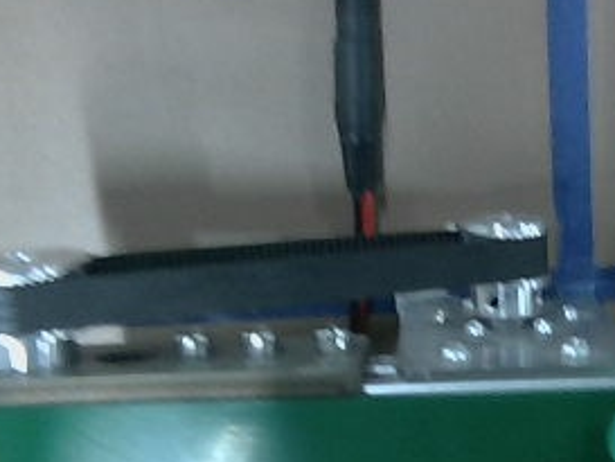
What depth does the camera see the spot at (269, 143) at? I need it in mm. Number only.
272
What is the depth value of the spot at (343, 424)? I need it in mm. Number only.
207
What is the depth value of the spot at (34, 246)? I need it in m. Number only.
0.284
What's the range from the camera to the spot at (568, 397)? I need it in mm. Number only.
200
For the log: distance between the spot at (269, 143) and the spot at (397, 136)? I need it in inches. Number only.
1.3
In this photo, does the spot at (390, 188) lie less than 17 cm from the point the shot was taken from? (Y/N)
N.
